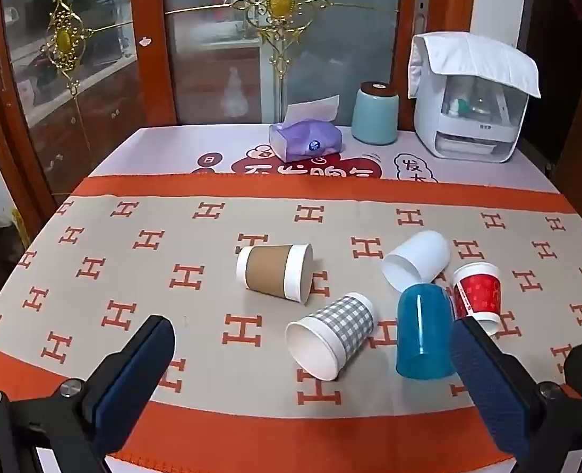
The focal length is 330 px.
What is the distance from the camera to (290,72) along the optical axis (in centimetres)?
79.1

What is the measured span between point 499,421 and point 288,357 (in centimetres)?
30.5

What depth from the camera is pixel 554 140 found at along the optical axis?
193.9 centimetres

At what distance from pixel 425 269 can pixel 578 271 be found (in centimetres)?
35.8

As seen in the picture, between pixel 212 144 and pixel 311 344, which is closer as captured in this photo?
pixel 311 344

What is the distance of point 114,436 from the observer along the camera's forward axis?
0.066m

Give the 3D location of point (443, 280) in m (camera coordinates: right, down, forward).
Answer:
(0.220, 0.064, 0.434)

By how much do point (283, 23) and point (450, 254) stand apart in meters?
0.661

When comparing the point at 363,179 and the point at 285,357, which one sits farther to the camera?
the point at 363,179

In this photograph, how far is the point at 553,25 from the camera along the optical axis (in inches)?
66.71

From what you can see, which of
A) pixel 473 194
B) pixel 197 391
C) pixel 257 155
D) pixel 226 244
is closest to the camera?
pixel 197 391

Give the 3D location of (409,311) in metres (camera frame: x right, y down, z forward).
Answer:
(0.131, 0.085, 0.343)

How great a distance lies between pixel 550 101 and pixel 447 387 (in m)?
2.829

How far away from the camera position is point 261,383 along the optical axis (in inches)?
13.02

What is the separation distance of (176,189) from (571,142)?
2459mm

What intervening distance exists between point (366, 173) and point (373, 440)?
506mm

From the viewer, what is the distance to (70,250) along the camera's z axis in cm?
47.8

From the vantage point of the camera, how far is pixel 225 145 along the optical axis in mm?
746

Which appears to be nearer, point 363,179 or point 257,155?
point 363,179

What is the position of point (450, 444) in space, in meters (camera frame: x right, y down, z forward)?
(0.164, 0.220, 0.262)

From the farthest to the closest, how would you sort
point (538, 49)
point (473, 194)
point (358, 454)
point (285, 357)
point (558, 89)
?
point (538, 49) > point (558, 89) > point (473, 194) > point (285, 357) > point (358, 454)

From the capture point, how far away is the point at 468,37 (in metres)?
0.535

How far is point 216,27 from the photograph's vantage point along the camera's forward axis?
2.303 feet
